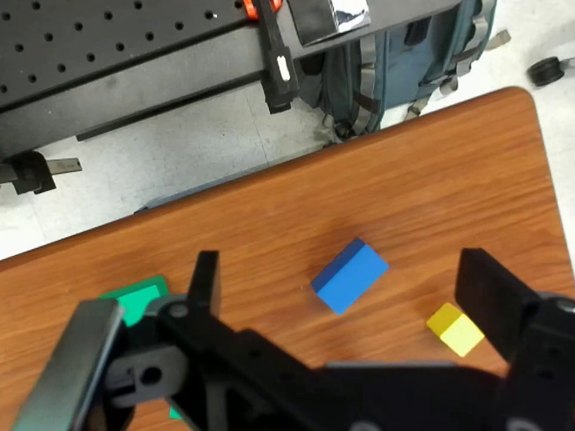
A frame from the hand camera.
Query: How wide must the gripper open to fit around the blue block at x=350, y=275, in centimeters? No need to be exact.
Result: 4 cm.
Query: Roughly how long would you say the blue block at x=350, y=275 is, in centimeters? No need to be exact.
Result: 6 cm.
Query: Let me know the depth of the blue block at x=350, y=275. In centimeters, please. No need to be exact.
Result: 36 cm.
